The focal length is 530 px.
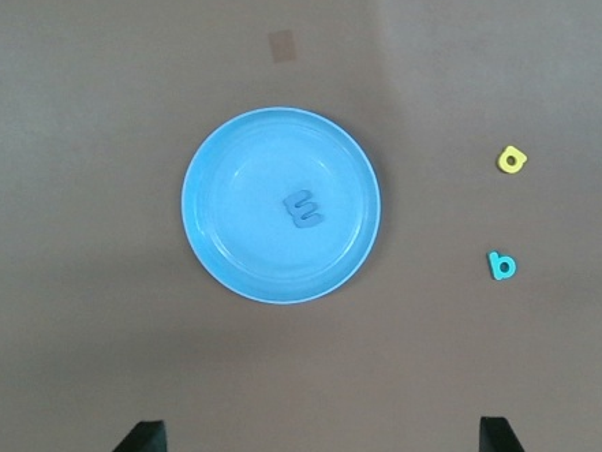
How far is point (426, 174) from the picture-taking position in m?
0.54

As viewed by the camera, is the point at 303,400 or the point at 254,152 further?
the point at 303,400

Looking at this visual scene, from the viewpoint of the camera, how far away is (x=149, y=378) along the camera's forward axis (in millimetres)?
599

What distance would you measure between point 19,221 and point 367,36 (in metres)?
0.41

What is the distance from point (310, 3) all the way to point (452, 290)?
32.9cm

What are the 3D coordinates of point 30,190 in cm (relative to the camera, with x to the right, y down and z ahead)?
(-27.6, -3.7, 57.6)

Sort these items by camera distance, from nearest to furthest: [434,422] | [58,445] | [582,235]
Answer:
[582,235] < [434,422] < [58,445]

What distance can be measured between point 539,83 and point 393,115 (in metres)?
0.15

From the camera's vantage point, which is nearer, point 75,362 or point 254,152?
point 254,152

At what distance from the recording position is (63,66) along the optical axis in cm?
55.3

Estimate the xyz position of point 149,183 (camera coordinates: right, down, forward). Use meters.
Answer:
(-0.154, -0.044, 0.565)

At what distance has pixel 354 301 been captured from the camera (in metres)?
0.57

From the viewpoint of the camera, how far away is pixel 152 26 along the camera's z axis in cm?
54.0

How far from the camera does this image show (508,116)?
1.723 ft

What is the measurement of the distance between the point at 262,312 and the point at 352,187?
0.544 feet

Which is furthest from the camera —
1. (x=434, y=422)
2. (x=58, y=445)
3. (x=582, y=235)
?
(x=58, y=445)

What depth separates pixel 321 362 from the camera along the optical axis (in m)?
0.58

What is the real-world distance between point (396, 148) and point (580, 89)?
0.20 m

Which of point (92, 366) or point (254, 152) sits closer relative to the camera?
point (254, 152)

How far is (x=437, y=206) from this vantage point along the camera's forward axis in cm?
54.5

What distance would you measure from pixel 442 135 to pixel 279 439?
1.246 ft

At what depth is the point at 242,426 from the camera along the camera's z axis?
60.0 cm

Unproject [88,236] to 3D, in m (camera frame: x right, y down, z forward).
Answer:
(-0.221, 0.011, 0.579)
